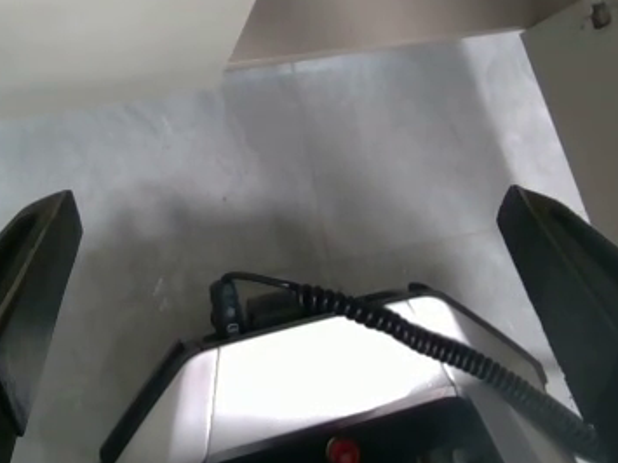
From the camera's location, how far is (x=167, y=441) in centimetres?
46.1

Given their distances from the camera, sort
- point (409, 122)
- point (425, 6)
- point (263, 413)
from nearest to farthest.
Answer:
point (263, 413) → point (425, 6) → point (409, 122)

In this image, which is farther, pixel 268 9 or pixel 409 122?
pixel 409 122

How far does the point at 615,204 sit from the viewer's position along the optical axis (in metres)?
0.656

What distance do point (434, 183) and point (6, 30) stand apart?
583 millimetres

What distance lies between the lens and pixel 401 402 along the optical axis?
0.510 metres

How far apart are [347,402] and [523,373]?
0.172 m

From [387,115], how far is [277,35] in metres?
0.241

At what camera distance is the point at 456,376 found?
518 mm

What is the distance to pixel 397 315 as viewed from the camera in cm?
49.8

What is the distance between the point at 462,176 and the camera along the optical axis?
80.5 centimetres

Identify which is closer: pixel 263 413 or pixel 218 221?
pixel 263 413

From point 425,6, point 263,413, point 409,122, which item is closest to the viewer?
point 263,413

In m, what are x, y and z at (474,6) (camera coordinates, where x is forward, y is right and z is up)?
(0.644, 0.181, 0.249)

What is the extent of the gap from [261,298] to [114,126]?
1.014 ft

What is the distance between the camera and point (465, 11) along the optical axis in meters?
0.642

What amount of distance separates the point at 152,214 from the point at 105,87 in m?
0.207

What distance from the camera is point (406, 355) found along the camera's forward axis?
0.504 metres

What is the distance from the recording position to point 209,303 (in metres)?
0.703

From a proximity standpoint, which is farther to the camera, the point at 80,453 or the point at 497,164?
the point at 497,164

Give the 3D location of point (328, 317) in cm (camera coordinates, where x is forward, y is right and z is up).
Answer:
(48.9, 1.5, -7.4)

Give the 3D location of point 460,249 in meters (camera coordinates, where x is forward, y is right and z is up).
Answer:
(0.801, 0.205, -0.025)

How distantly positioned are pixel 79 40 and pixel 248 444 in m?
0.348
